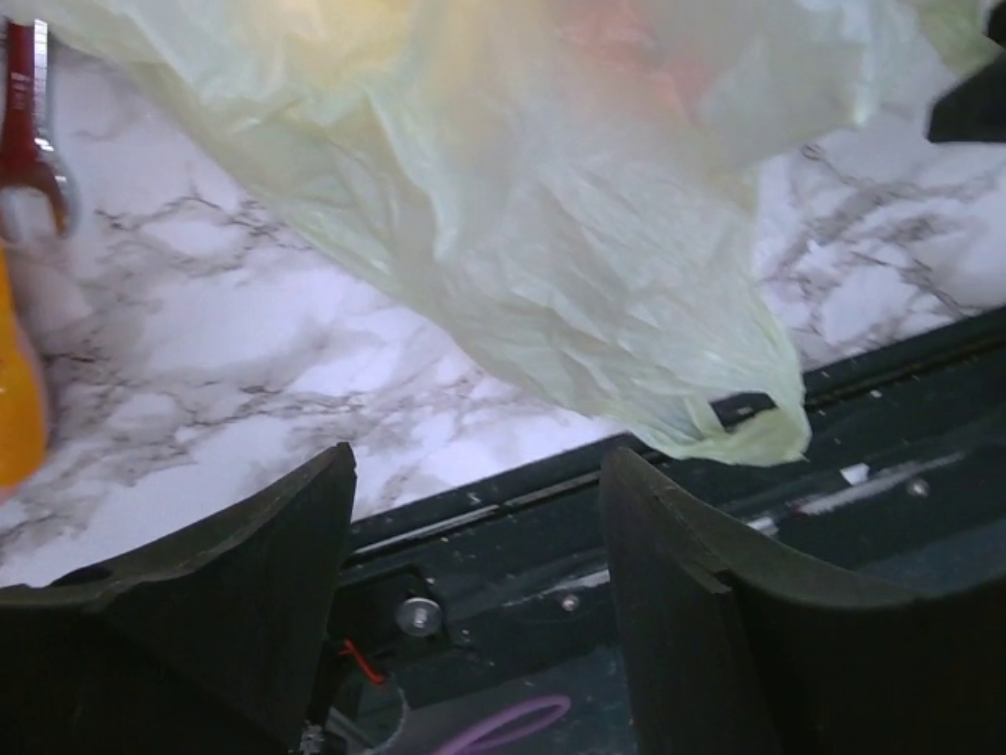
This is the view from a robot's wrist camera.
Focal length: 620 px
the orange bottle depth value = 30.8 centimetres
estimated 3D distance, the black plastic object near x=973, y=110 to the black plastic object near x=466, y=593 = 36.1 centimetres
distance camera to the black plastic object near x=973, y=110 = 18.4 centimetres
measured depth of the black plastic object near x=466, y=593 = 41.2 centimetres
